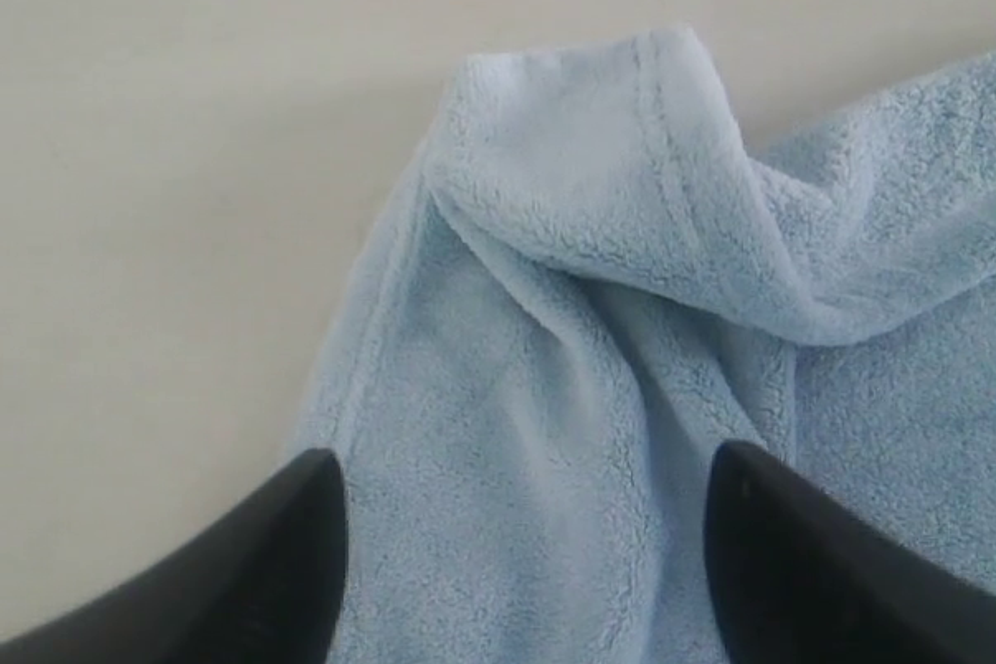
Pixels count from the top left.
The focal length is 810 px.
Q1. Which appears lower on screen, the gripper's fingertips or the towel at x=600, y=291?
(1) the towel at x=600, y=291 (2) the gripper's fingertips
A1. (2)

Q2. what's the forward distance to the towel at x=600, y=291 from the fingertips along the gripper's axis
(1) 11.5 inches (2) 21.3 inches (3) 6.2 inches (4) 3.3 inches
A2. (3)

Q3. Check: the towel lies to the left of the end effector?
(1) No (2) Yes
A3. (1)

